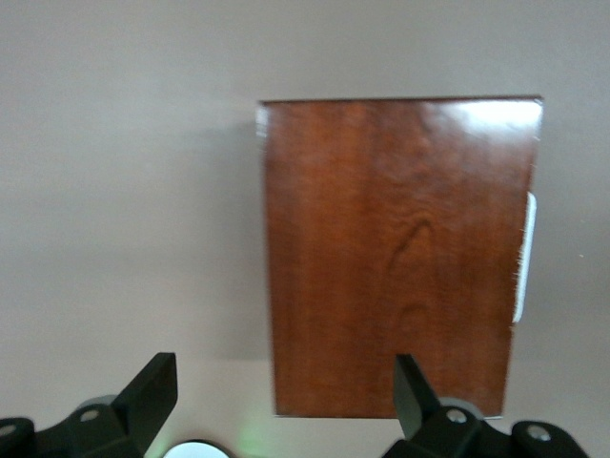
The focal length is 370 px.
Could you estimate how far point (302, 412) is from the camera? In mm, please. Roughly 422mm from the viewpoint.
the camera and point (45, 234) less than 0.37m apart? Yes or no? No.
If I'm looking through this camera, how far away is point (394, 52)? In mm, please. Close to 519mm.
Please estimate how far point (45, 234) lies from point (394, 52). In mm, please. Somewhere around 622mm.
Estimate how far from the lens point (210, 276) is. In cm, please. 61.3cm or so.
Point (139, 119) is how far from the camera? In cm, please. Its depth is about 55.8cm.
